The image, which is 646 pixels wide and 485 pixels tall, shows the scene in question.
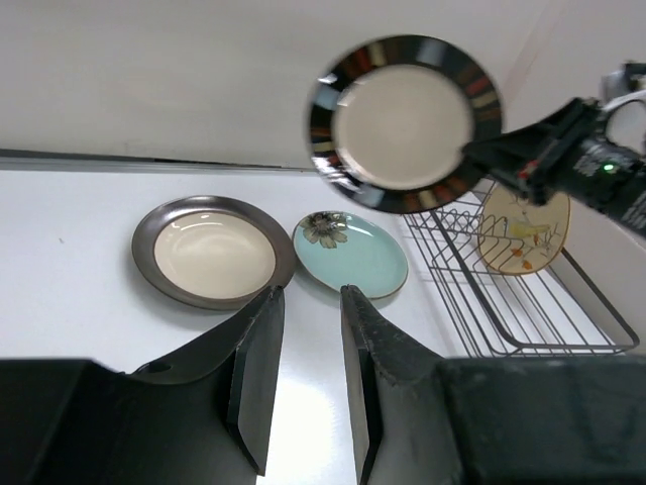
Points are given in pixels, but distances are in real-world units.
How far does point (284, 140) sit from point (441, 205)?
434 mm

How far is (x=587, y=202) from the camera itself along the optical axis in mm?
369

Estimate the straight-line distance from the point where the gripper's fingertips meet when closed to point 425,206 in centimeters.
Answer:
33.1

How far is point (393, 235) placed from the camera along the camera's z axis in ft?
2.47

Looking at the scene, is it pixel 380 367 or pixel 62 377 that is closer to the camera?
pixel 62 377

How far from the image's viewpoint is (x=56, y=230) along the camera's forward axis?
0.52 meters

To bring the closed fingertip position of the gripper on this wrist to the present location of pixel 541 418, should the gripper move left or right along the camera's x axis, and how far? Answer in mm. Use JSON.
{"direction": "right", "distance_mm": 23}

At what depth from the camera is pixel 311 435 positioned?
16.91 inches

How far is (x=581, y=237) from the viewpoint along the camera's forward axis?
0.81 m

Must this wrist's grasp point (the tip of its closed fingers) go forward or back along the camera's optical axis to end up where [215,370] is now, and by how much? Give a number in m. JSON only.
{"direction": "back", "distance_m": 0.080}

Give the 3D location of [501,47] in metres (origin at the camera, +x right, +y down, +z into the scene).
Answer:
(0.377, -0.431, 0.842)

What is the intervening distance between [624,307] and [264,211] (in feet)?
2.32

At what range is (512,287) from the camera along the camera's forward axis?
2.486ft

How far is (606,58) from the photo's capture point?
2.437 feet

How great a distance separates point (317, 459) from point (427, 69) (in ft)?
1.49

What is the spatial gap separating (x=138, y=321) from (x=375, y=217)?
1.542 ft

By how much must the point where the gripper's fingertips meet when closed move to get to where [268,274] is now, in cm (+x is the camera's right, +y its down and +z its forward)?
(-7.6, 2.1, 41.8)

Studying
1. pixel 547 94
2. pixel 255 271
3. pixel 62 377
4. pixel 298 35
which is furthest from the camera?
pixel 547 94

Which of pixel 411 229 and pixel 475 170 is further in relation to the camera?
pixel 411 229

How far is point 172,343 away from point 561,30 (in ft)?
3.09

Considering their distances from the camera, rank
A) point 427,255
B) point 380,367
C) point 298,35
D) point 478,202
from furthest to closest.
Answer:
1. point 478,202
2. point 427,255
3. point 298,35
4. point 380,367

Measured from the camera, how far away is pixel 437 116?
461 mm

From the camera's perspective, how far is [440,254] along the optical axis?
0.75m

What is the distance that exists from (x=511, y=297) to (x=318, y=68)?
0.55 meters

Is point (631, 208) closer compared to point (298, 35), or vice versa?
point (631, 208)

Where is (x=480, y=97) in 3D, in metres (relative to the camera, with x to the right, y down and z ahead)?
(0.176, -0.171, 0.446)

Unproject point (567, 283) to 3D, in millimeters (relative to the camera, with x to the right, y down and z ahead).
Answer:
(515, 75, 834)
